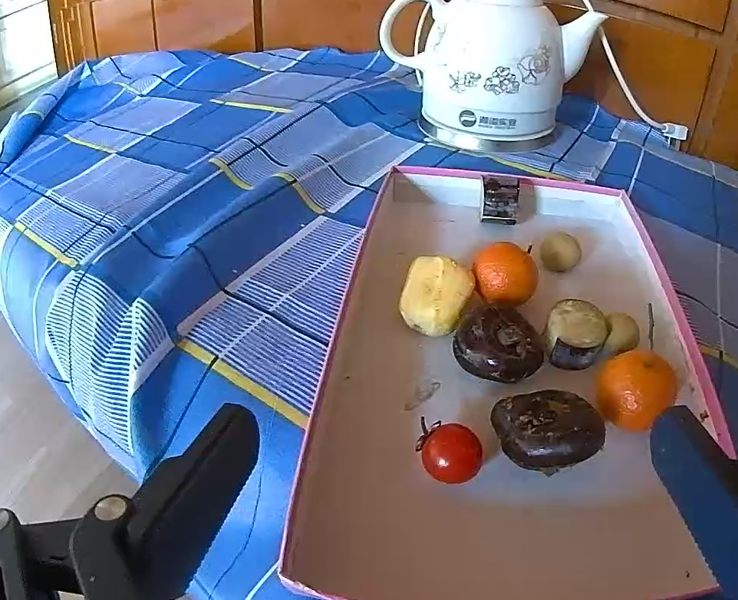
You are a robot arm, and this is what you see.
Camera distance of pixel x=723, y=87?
41.6 centimeters
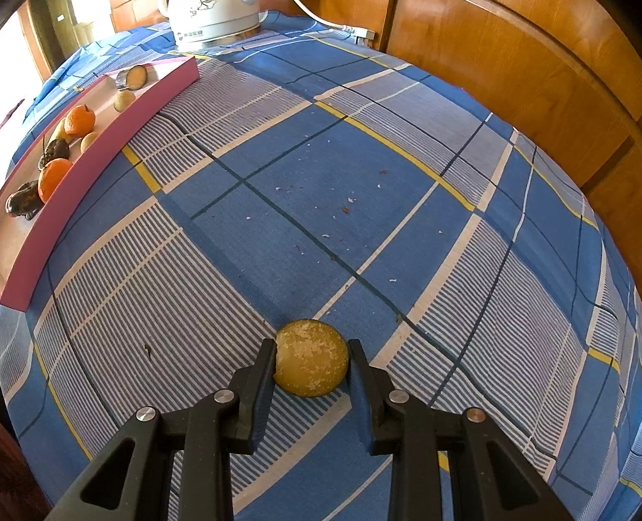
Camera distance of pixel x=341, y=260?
14.7 centimeters
